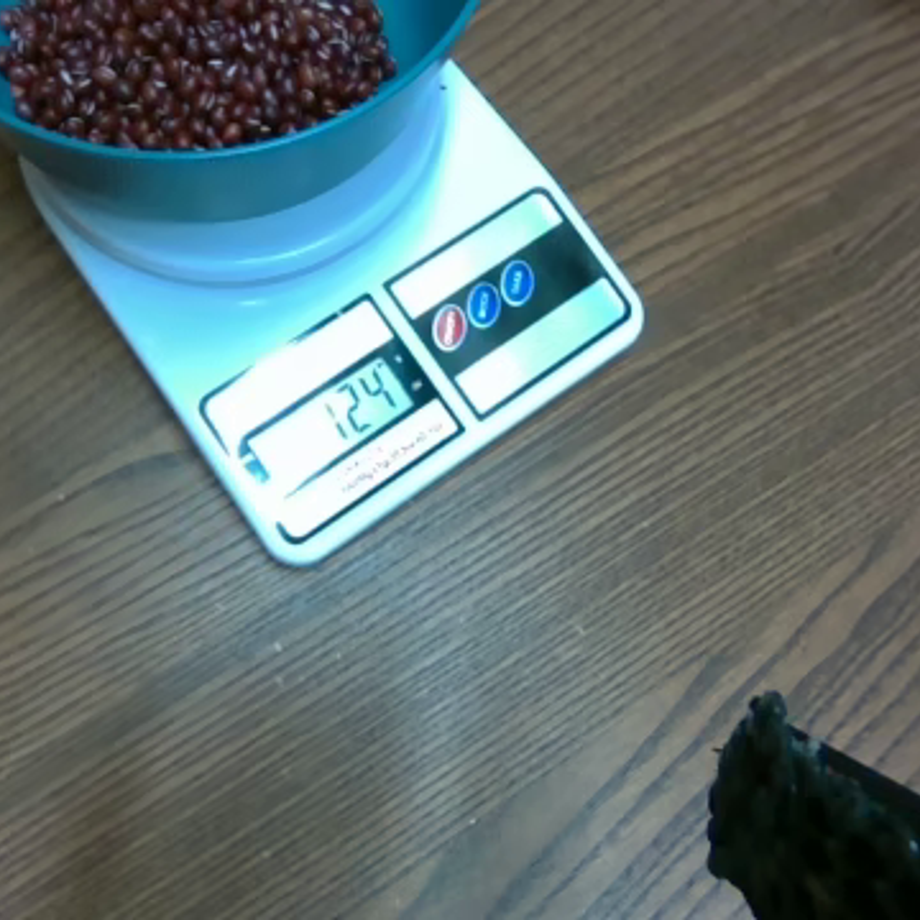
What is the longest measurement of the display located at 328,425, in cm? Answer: It's about 5.2 centimetres long.
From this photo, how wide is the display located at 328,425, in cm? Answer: It measures about 2.0 centimetres.
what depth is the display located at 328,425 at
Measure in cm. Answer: The display located at 328,425 sits about 26.5 centimetres away.
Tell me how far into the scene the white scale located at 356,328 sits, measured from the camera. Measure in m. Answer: I'd say 0.271 metres.
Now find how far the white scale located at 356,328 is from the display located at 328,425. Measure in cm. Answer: They're about 3.4 centimetres apart.
